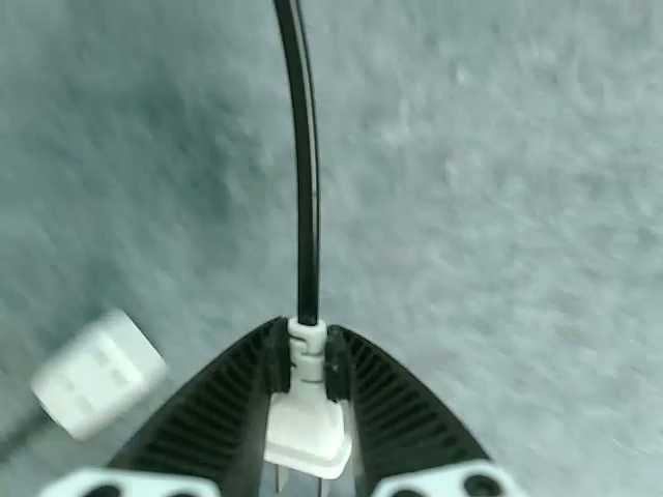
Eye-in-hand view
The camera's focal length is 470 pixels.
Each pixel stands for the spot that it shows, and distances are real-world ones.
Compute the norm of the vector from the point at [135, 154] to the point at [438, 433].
174 millimetres
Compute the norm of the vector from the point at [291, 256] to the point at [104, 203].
85 millimetres
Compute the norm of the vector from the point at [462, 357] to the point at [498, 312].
25 millimetres
